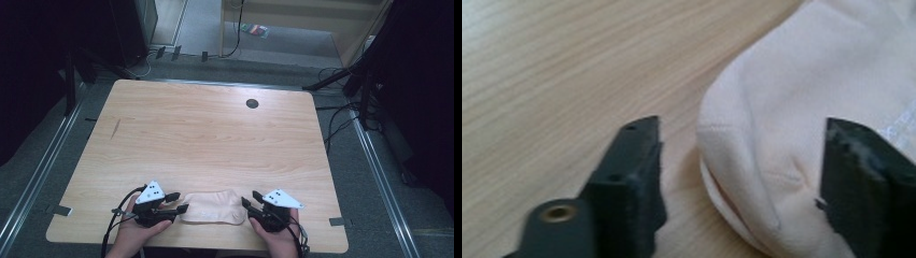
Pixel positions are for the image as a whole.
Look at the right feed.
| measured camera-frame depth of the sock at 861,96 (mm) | 145 |
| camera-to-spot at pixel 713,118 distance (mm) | 103 |
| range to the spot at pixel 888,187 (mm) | 70 |
